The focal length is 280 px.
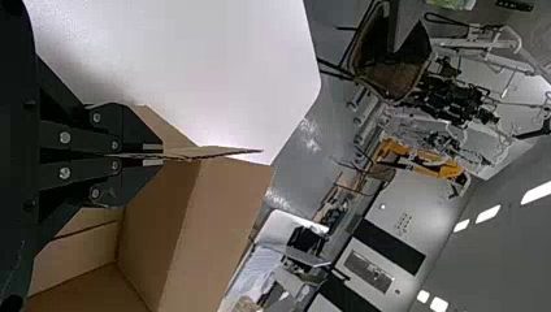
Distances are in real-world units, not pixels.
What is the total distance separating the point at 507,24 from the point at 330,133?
2616 millimetres

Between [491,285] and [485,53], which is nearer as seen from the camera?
[485,53]

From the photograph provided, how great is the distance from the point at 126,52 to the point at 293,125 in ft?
1.28

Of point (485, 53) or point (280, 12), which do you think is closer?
point (280, 12)

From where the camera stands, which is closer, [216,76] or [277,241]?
[216,76]

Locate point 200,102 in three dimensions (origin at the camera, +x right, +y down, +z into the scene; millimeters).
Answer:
(-104, -73, 389)

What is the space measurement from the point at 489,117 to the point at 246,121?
9.207 ft

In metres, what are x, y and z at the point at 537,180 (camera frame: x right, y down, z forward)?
(4.516, 0.434, 4.814)

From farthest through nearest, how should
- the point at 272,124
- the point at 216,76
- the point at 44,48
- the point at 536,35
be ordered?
the point at 536,35, the point at 272,124, the point at 216,76, the point at 44,48

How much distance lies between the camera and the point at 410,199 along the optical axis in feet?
28.20

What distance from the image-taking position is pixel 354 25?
2.46m

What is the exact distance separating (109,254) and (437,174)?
6.35 metres

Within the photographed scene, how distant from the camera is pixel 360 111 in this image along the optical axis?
372.9 centimetres

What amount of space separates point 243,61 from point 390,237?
940.2 cm

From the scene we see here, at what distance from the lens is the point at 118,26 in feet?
0.88

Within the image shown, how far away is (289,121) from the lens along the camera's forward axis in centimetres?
60.3

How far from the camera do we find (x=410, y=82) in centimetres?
190.2

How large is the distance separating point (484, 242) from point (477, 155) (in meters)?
3.05

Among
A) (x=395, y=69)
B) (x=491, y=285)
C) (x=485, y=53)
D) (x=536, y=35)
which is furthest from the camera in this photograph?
(x=491, y=285)

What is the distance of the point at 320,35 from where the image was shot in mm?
2135

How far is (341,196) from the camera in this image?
5143 mm

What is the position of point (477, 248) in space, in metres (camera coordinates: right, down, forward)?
(4.034, 1.884, 5.570)

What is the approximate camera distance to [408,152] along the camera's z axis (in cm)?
626.9
